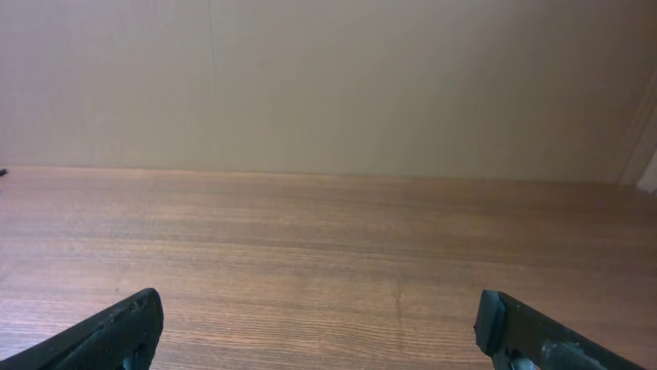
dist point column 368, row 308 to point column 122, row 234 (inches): 14
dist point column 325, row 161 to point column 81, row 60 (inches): 18
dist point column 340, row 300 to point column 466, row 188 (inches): 14
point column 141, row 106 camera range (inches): 24
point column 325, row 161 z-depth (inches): 25
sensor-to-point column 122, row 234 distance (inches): 18
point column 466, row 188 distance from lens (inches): 23
